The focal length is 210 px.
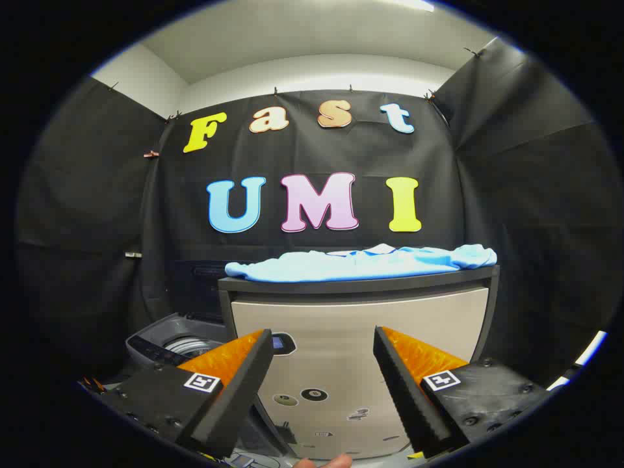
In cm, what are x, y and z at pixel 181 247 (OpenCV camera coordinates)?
(-70.2, 7.3, 99.0)

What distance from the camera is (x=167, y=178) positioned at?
104.9cm

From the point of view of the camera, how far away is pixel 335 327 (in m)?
0.24

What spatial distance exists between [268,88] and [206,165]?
759mm

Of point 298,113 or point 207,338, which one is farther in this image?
point 298,113

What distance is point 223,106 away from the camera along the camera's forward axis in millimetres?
1093

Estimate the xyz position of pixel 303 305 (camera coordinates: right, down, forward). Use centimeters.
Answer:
(-1.2, 10.1, 25.2)

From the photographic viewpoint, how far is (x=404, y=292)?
0.24 meters

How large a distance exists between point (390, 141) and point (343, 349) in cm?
113.3

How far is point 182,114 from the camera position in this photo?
1129mm

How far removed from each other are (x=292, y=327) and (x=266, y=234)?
0.77 m

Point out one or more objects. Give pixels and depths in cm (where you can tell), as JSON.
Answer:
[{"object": "bench", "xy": [360, 312], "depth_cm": 24.1}, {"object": "cloth", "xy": [360, 264]}]

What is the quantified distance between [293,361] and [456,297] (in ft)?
0.82

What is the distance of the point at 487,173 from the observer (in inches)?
28.16

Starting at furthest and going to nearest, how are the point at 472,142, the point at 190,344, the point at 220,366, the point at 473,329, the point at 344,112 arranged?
the point at 344,112 → the point at 472,142 → the point at 190,344 → the point at 473,329 → the point at 220,366

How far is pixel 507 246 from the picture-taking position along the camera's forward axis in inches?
24.60

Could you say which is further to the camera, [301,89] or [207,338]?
[301,89]

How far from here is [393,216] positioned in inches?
37.32
